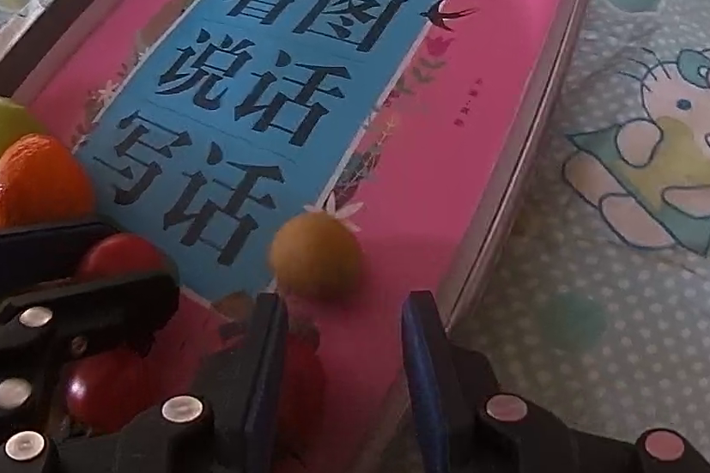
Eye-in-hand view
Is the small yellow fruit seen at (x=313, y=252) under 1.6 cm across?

No

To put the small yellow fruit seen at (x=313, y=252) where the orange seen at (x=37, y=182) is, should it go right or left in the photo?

Left

